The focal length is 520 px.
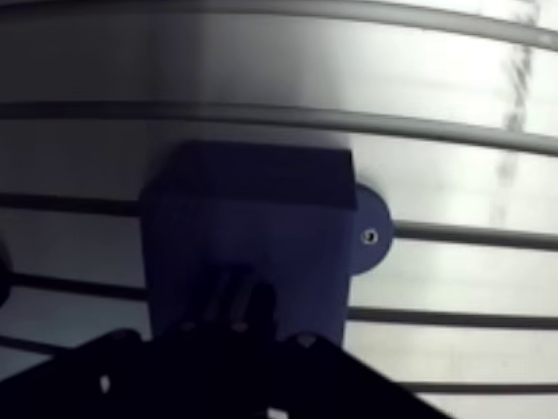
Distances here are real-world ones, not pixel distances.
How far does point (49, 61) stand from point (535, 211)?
247 millimetres

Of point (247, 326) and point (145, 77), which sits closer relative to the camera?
point (247, 326)

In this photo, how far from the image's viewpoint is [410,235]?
246 mm

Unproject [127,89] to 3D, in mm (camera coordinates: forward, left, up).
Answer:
(228, 70, 55)

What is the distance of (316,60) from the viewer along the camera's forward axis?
0.708 feet

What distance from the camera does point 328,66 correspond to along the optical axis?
0.216m

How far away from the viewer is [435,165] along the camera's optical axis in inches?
9.00

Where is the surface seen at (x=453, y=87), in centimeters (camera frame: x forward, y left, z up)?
(21.4, -7.5, 5.4)

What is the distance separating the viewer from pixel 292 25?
0.691ft

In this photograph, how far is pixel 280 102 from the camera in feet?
0.734

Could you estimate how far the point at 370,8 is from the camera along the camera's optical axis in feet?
0.686

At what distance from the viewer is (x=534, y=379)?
10.68 inches

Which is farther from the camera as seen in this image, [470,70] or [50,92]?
[50,92]

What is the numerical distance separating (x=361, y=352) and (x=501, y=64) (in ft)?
0.546

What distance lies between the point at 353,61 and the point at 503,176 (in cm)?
8.8

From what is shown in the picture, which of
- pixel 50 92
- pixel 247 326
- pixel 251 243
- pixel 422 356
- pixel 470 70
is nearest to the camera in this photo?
pixel 247 326

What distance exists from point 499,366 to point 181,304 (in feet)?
0.630

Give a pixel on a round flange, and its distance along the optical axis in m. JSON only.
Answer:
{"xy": [380, 215], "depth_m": 0.230}
